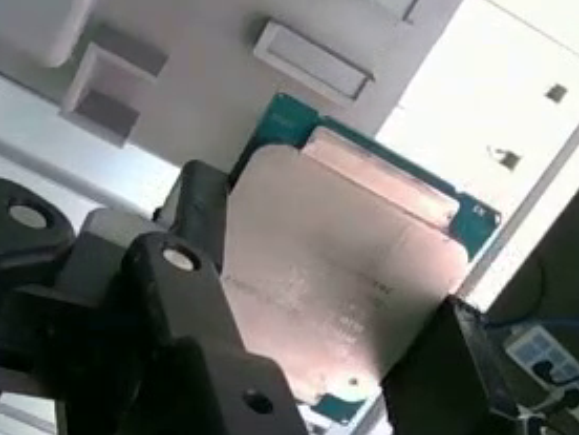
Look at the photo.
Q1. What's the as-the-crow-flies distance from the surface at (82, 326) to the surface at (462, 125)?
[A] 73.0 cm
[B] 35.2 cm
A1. B

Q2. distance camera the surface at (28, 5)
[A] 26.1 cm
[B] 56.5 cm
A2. A

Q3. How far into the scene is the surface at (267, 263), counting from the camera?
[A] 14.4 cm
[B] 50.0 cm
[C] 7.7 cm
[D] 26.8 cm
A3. A

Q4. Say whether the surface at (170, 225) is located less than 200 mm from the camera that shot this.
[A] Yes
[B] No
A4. A

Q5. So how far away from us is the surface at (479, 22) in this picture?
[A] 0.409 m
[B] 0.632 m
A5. A

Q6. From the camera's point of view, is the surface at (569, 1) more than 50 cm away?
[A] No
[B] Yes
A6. A

